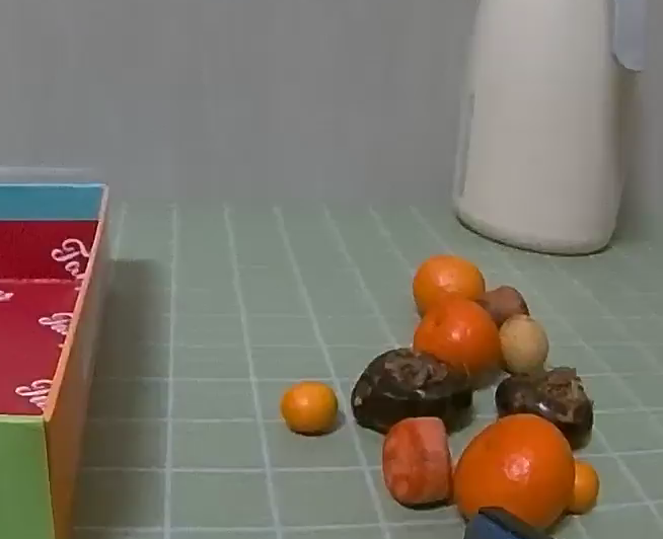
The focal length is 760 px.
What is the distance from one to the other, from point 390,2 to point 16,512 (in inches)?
19.63

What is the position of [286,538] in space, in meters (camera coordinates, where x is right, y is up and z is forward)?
(-0.013, -0.087, 0.233)

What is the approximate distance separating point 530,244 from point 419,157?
145mm

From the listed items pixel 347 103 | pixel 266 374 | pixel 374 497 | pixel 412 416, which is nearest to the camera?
pixel 374 497

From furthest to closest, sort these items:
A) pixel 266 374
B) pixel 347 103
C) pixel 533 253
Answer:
pixel 347 103 > pixel 533 253 > pixel 266 374

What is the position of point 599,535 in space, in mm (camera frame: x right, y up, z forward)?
(99, -93, 248)

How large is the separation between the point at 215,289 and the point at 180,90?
0.224m

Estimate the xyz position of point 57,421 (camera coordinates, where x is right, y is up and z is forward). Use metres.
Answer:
(-0.075, -0.042, 0.195)

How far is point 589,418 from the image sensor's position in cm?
29.6

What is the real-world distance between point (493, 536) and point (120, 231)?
411 mm

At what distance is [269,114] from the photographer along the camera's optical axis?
59.3cm

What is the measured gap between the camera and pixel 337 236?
20.60 inches

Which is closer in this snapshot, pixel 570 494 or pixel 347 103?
pixel 570 494

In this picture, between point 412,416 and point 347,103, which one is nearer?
point 412,416

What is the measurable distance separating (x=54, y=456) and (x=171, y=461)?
0.078 metres

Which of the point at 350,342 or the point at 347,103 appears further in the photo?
the point at 347,103

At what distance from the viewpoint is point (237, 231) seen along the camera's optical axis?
1.680 feet

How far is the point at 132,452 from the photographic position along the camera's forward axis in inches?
10.49

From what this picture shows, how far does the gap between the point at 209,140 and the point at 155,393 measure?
1.065 ft

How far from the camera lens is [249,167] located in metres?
0.605

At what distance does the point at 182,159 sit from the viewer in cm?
59.4

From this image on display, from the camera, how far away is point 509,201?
517mm

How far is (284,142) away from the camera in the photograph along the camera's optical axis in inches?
23.73
